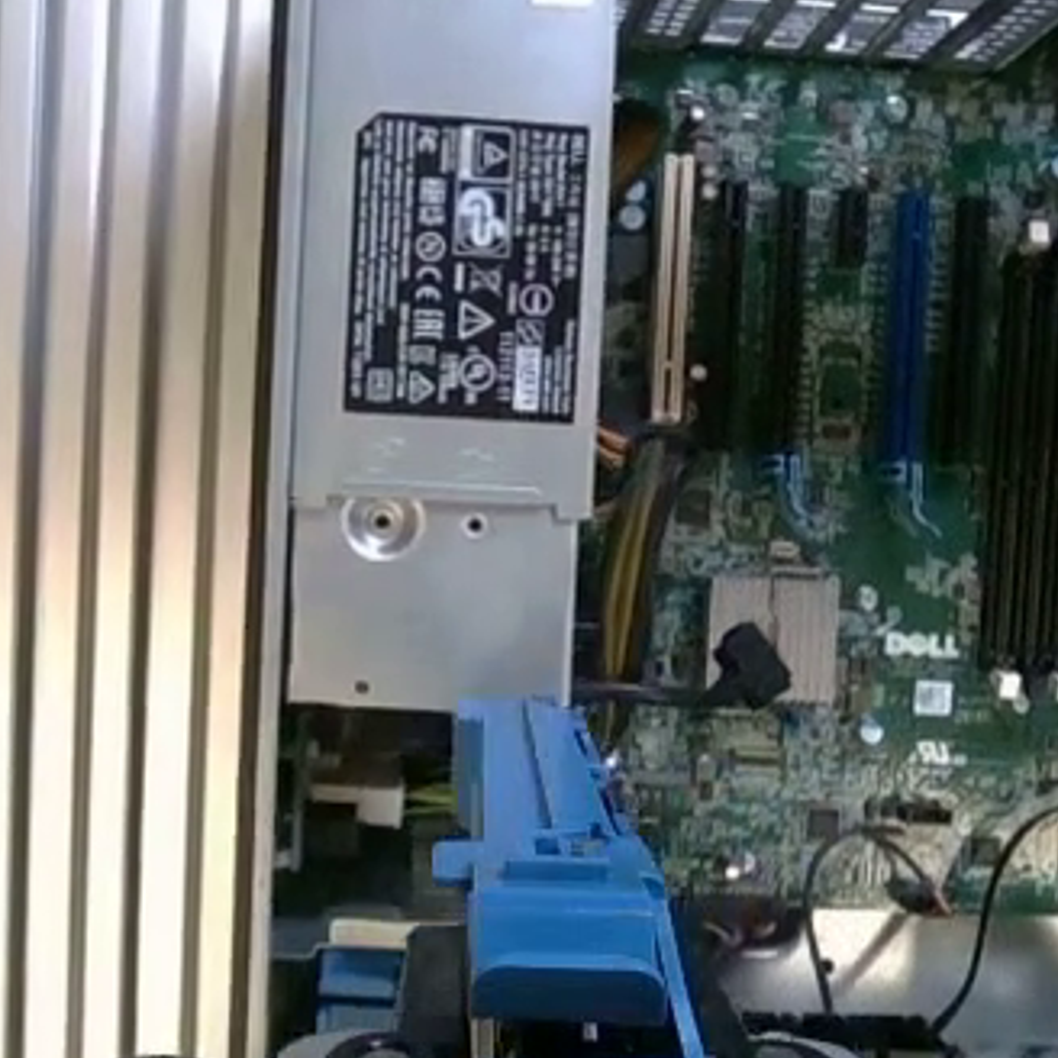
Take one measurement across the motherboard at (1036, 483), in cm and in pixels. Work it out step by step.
Actual size ≈ 25.6 cm
Edge pixels: (1027, 812), (1049, 68)
Size in the image = √((1049 - 1027)² + (812 - 68)²) = 744 px
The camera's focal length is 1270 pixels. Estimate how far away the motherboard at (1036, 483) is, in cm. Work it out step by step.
Distance from the camera = focal length · actual size / size in the image = 1270 · 25.6 / 744 = 43.7 cm
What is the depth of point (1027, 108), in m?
0.428
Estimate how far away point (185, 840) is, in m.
0.449
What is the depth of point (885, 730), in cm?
44.0
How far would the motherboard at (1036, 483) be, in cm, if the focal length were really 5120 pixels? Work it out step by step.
Distance from the camera = focal length · actual size / size in the image = 5120 · 25.6 / 744 = 176.2 cm
